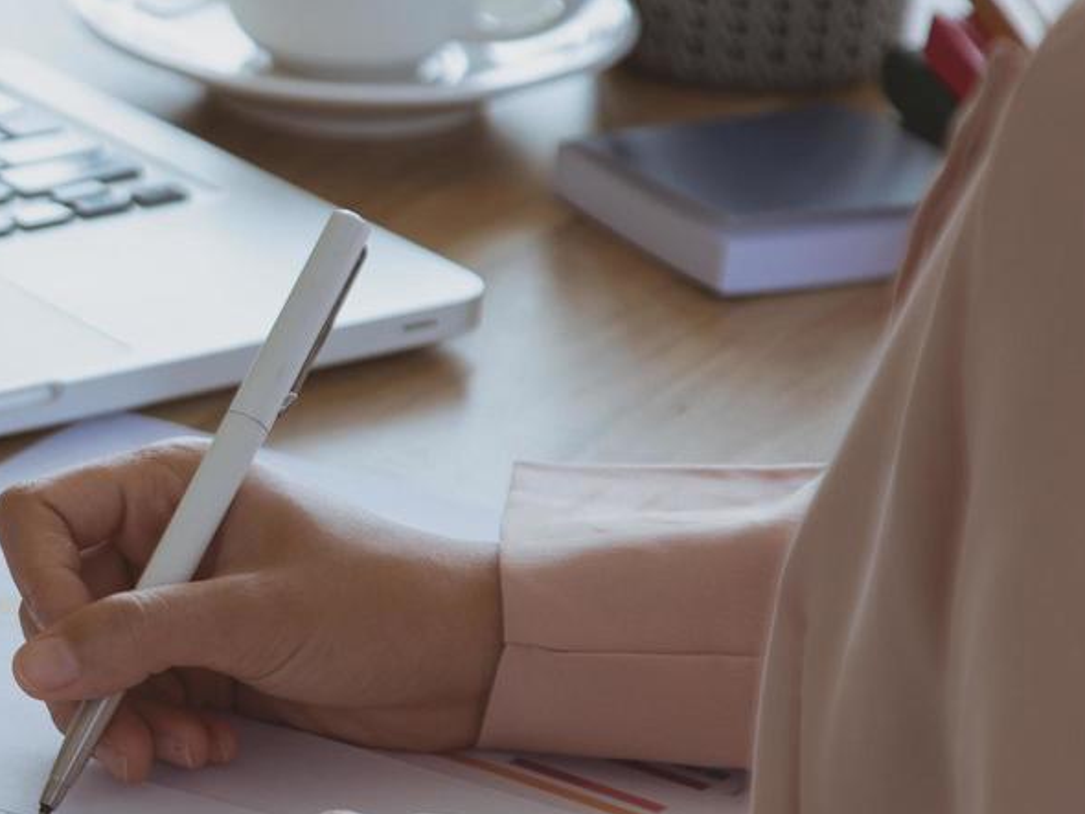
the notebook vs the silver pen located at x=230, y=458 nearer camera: The silver pen
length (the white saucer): 14.6 centimeters
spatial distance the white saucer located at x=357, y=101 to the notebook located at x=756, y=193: 11.1 centimeters
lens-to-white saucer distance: 118.9 centimeters
